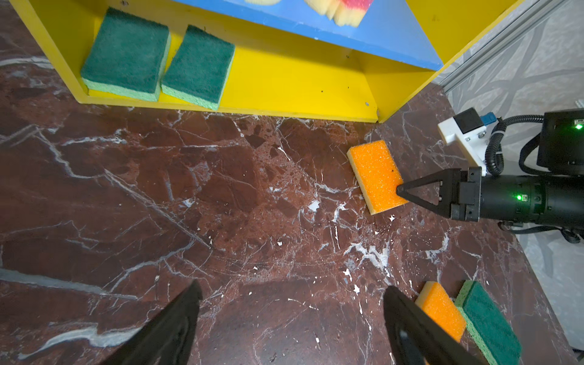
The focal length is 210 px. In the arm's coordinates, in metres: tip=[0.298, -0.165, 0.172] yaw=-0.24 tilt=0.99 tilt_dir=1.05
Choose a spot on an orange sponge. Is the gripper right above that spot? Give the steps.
Orange sponge: pixel (376, 171)
Going straight down, the gripper lands at: (231, 295)
Error right in the picture: about 0.222 m
Error up in the picture: about 0.178 m
Picture right, in the arm's axes = (cos(yaw), sin(yaw)) = (cos(-0.24), sin(-0.24)) = (0.971, -0.238)
Picture up, in the arm's axes = (-sin(yaw), cos(yaw)) = (0.238, 0.971)
Move = error right * picture right + error up * picture up = 0.222 * (0.971, -0.238) + 0.178 * (0.238, 0.971) = (0.258, 0.120) m
New position = tip + move = (0.298, -0.165) + (0.258, 0.120) = (0.556, -0.045) m
Length of the move = sqrt(0.258^2 + 0.120^2) = 0.285 m
Lined up (within 0.02 m)? 0.285 >= 0.02, so no
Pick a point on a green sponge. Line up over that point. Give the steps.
Green sponge: pixel (124, 65)
Going straight down, the gripper lands at: (231, 295)
Error right in the picture: about -0.159 m
Error up in the picture: about 0.234 m
Picture right, in the arm's axes = (cos(yaw), sin(yaw)) = (cos(-0.24), sin(-0.24)) = (0.971, -0.238)
Picture up, in the arm's axes = (-sin(yaw), cos(yaw)) = (0.238, 0.971)
Move = error right * picture right + error up * picture up = -0.159 * (0.971, -0.238) + 0.234 * (0.238, 0.971) = (-0.099, 0.265) m
New position = tip + move = (0.298, -0.165) + (-0.099, 0.265) = (0.199, 0.100) m
Length of the move = sqrt((-0.099)^2 + 0.265^2) = 0.283 m
Lined up already (within 0.02 m)? 0.283 >= 0.02, so no
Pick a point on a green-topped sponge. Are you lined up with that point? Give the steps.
Green-topped sponge: pixel (487, 326)
Going straight down, the gripper lands at: (231, 295)
Error right in the picture: about 0.409 m
Error up in the picture: about -0.047 m
Picture right, in the arm's axes = (cos(yaw), sin(yaw)) = (cos(-0.24), sin(-0.24)) = (0.971, -0.238)
Picture up, in the arm's axes = (-sin(yaw), cos(yaw)) = (0.238, 0.971)
Move = error right * picture right + error up * picture up = 0.409 * (0.971, -0.238) + (-0.047) * (0.238, 0.971) = (0.386, -0.143) m
New position = tip + move = (0.298, -0.165) + (0.386, -0.143) = (0.684, -0.308) m
Length of the move = sqrt(0.386^2 + (-0.143)^2) = 0.412 m
Lined up (within 0.02 m)? 0.412 >= 0.02, so no
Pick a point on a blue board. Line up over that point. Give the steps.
Blue board: pixel (388, 36)
Going straight down, the gripper lands at: (231, 295)
Error right in the picture: about 0.161 m
Error up in the picture: about 0.311 m
Picture right, in the arm's axes = (cos(yaw), sin(yaw)) = (cos(-0.24), sin(-0.24)) = (0.971, -0.238)
Picture up, in the arm's axes = (-sin(yaw), cos(yaw)) = (0.238, 0.971)
Move = error right * picture right + error up * picture up = 0.161 * (0.971, -0.238) + 0.311 * (0.238, 0.971) = (0.230, 0.264) m
New position = tip + move = (0.298, -0.165) + (0.230, 0.264) = (0.528, 0.099) m
Length of the move = sqrt(0.230^2 + 0.264^2) = 0.350 m
Lined up already (within 0.02 m)? 0.350 >= 0.02, so no
